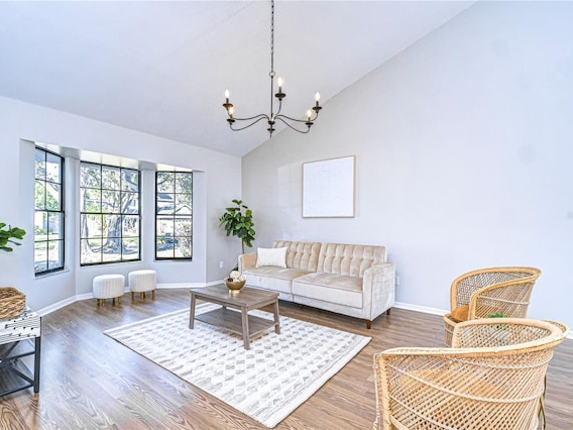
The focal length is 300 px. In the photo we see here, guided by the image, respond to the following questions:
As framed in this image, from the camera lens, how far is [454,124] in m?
4.09

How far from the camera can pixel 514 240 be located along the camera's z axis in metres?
3.70

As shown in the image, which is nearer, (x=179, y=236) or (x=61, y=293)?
(x=61, y=293)

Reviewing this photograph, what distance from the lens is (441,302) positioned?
4.15 meters

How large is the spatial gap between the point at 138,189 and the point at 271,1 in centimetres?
390

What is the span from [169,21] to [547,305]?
5213mm

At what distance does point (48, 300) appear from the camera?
4.06m

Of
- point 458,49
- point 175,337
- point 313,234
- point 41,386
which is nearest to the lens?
point 41,386

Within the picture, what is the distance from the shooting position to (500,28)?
379 centimetres

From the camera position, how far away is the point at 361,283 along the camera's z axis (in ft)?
12.5

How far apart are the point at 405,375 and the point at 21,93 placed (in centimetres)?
459

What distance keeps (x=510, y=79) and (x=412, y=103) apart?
3.71ft

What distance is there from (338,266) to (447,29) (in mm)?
3583

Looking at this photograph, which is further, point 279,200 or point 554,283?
point 279,200

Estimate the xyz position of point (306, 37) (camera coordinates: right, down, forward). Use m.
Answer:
(0.25, -2.28, 3.91)

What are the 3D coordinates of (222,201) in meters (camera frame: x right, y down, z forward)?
(-1.29, -0.27, 6.07)

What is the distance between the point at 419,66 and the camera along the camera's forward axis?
4.35 m

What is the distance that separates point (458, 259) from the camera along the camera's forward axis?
405 cm

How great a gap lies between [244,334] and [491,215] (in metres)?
3.30

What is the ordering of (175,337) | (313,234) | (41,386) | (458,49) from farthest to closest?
(313,234) > (458,49) > (175,337) > (41,386)

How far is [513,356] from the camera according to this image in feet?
3.51

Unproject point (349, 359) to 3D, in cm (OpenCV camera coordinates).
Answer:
(57, 132, 279)

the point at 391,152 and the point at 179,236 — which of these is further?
the point at 179,236
